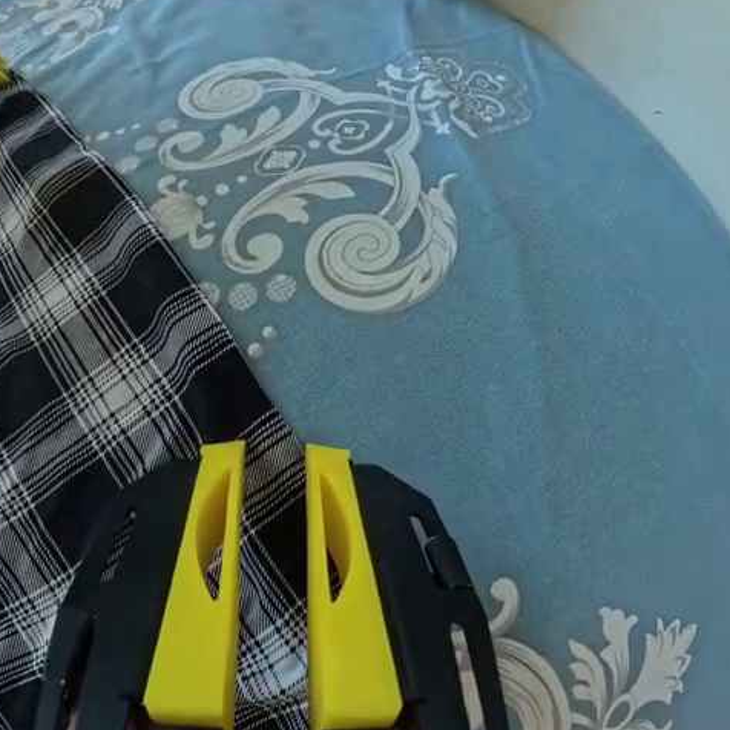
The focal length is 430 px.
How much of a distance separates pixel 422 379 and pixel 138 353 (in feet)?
0.41

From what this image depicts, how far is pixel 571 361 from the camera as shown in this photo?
21.0 centimetres

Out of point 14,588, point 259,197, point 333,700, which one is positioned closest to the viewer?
point 333,700

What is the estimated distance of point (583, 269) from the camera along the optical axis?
23.4cm

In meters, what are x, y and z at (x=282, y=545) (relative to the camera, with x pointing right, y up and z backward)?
(-0.030, -0.069, -0.153)

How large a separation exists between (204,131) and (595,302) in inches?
9.35

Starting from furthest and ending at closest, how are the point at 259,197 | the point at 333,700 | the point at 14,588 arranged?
the point at 259,197 > the point at 14,588 > the point at 333,700

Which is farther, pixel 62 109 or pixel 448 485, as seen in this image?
pixel 62 109

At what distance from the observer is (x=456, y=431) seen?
186 millimetres

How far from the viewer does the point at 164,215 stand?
0.20 m

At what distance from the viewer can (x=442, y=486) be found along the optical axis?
176 mm

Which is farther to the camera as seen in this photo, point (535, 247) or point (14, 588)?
point (535, 247)

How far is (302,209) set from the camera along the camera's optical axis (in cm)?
21.5

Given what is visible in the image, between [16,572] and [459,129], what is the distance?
1.112 feet

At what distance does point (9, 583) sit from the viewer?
0.12m

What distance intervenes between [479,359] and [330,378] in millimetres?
70

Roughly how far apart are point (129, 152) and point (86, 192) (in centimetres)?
3.8

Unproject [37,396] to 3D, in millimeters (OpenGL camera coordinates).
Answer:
(-145, -7, -156)

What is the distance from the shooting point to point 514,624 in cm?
16.1

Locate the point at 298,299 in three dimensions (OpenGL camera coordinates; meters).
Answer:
(-0.029, 0.030, -0.196)

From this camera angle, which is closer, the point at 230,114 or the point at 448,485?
the point at 448,485

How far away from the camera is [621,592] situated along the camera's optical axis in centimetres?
17.5

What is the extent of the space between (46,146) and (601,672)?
1.399 ft
